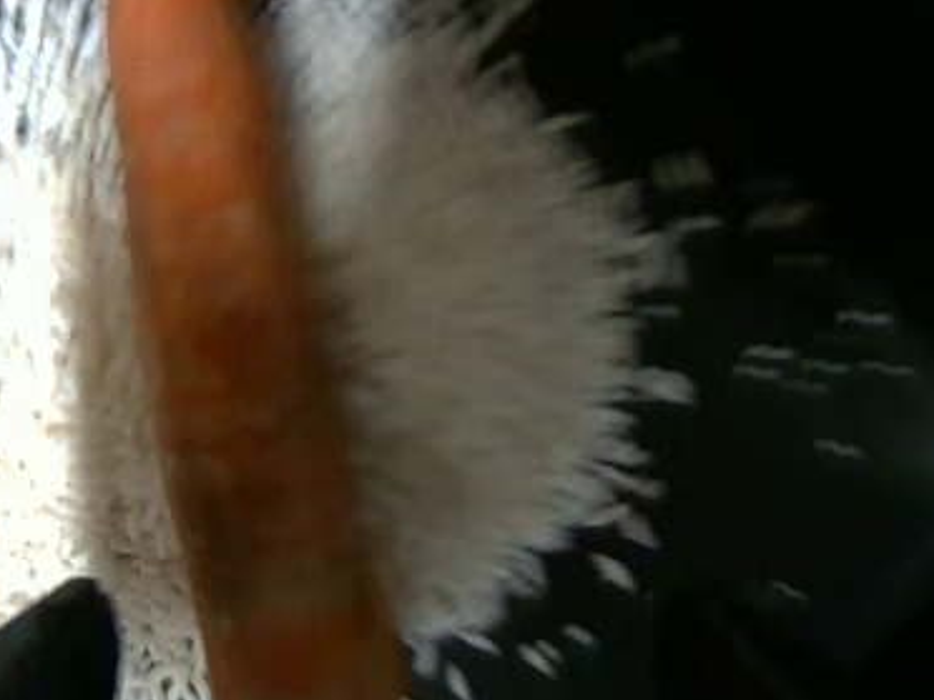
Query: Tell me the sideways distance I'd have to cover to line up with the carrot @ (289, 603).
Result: Left: 1.0 centimeters.
